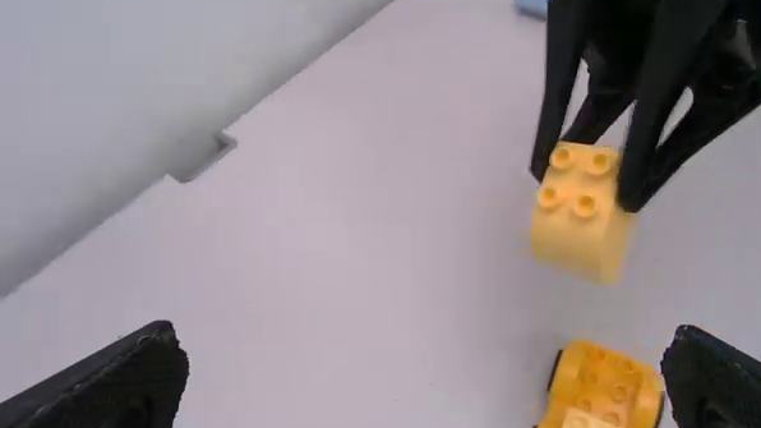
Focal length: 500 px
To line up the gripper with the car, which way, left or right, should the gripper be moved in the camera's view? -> Right.
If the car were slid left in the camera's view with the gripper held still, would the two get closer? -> Yes.
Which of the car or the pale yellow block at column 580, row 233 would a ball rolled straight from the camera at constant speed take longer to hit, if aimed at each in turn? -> The car.
